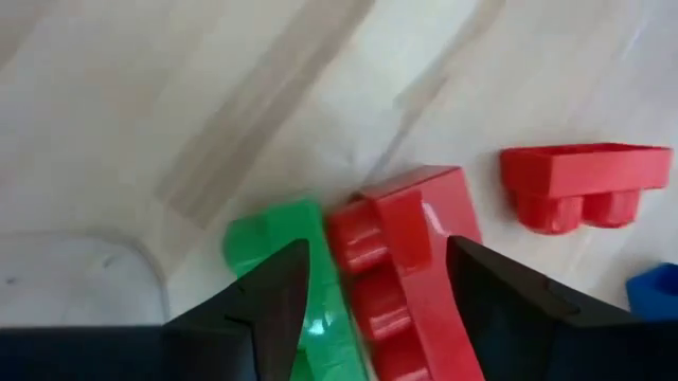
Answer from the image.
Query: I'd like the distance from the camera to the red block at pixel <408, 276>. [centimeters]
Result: ~13.3 centimeters
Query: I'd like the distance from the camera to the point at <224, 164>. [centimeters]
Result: ~14.6 centimeters
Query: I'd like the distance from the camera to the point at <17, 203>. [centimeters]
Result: ~13.2 centimeters
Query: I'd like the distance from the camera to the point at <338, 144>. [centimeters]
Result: ~15.5 centimeters
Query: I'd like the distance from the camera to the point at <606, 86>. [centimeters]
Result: ~18.2 centimeters
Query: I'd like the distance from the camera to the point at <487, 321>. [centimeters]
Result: ~7.5 centimeters
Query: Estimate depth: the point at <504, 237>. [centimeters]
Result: ~17.7 centimeters
